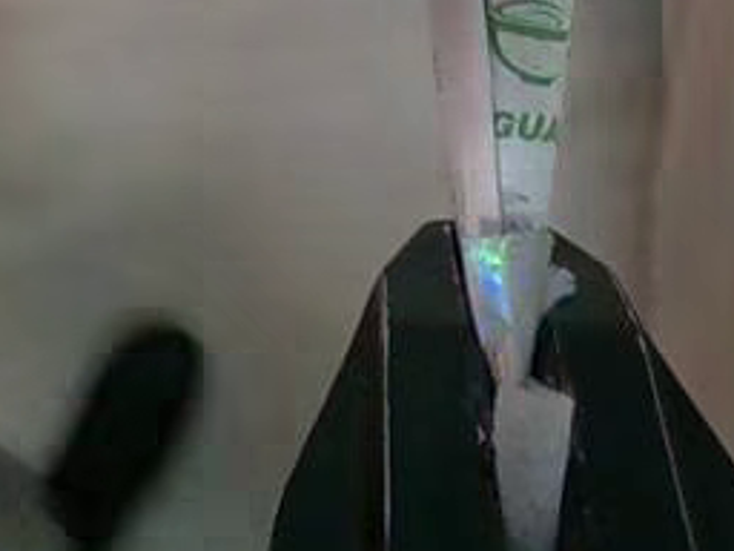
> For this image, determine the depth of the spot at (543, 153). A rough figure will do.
Looking through the camera, the spot at (543, 153) is about 8 centimeters away.
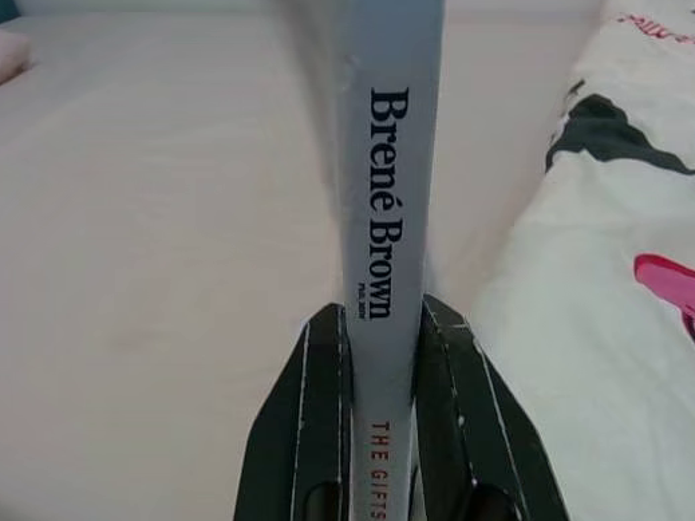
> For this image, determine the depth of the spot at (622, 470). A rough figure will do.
Looking through the camera, the spot at (622, 470) is about 23 centimeters away.
